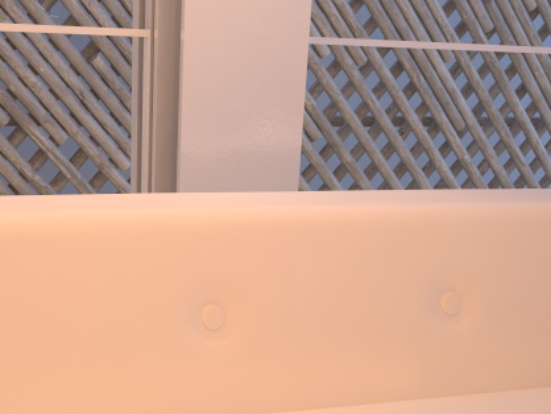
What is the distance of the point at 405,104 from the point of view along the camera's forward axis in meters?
3.42

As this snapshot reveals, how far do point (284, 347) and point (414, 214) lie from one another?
17 centimetres

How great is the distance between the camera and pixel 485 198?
3.40 ft

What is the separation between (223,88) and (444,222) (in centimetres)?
38

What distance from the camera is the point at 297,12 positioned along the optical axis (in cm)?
129

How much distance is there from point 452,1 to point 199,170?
7.73ft

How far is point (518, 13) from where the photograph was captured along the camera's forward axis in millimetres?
3608

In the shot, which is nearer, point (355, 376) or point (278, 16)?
point (355, 376)

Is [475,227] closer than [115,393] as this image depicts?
No

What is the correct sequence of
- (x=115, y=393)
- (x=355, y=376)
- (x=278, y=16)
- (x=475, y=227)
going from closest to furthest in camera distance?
(x=115, y=393), (x=355, y=376), (x=475, y=227), (x=278, y=16)

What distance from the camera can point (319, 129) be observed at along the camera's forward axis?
329 cm

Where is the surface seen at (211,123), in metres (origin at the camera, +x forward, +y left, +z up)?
(1.26, 0.07, 0.08)

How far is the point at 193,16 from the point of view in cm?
124

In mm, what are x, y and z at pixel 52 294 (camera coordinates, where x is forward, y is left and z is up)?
(800, 163, -62)

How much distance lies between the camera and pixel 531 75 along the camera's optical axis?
367cm

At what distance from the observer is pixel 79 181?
2.88 m

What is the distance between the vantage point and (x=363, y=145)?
337 centimetres

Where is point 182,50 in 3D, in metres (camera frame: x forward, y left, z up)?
(1.24, 0.10, 0.16)

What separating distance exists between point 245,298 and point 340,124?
259 cm

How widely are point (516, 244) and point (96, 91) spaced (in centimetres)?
203

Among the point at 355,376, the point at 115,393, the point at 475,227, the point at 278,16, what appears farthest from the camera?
the point at 278,16

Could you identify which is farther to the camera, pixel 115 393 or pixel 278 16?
pixel 278 16

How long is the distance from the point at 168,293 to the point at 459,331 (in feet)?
0.88
